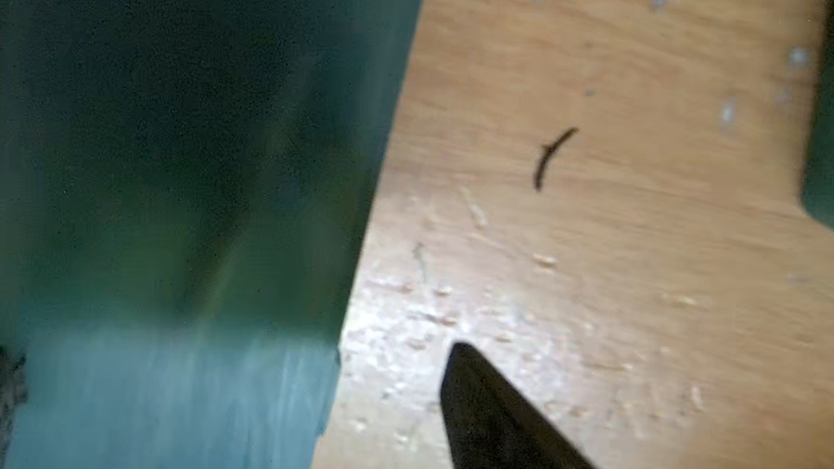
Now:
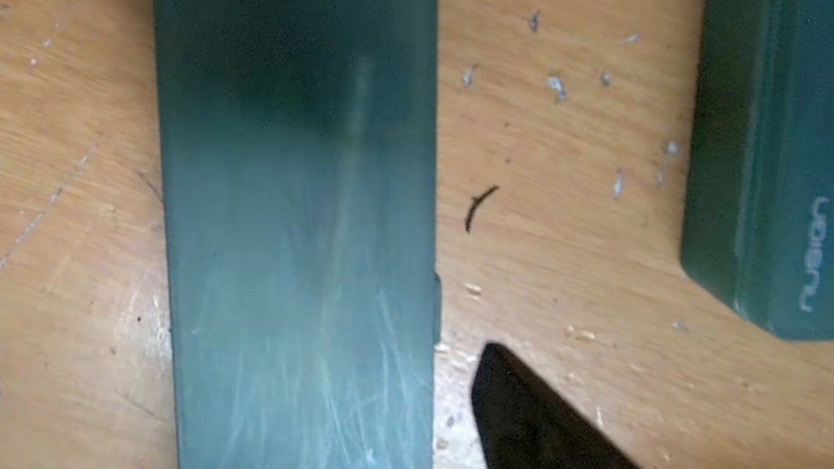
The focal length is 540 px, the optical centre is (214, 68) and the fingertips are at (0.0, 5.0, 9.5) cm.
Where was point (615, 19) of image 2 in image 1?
out of view
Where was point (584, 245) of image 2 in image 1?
[683, 191]
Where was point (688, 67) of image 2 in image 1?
out of view
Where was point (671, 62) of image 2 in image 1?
out of view
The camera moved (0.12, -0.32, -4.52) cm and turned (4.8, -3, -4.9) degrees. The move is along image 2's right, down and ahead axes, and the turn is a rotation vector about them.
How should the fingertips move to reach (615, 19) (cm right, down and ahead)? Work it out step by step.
Match in image 1: out of view, so can't triangulate
Depth ≈ 15.2 cm
Right of the camera = (x - centre x) × depth / focal length = (615 - 214) × 15.2 / 540 = 11.3 cm
Down from the camera = (y - centre y) × depth / focal length = (19 - 68) × 15.2 / 540 = -1.4 cm
Offset = (right, down, depth) - fingertips = (11.3, -1.4, 15.2) - (0.0, 5.0, 9.5) = (11.3, -6.4, 5.7) cm
Between the fingers? no
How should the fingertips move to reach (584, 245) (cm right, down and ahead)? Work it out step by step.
Match in image 1: (683, 191)
Lens distortion: small
Without the rotation = (683, 191) rotated by (-4.8, 3, 4.9) degrees = (733, 291)
Shift in x = 733 - 584 = 149 px
Pixels from centre = 733 - 214 = 519 px
Depth = (focal length × move right - pixels from centre × move ahead) / shift = (540 × 0.12 - 519 × (-4.52)) / 149 = (64.8 - (-2345.88)) / 149 = 2410.68 / 149 = 16.2 cm
Right of the camera ≈ 11.1 cm
Down from the camera ≈ 5.0 cm
Offset = (right, down, depth) - fingertips = (11.1, 5.0, 16.2) - (0.0, 5.0, 9.5) = (11.1, 0.0, 6.7) cm
Between the fingers? no
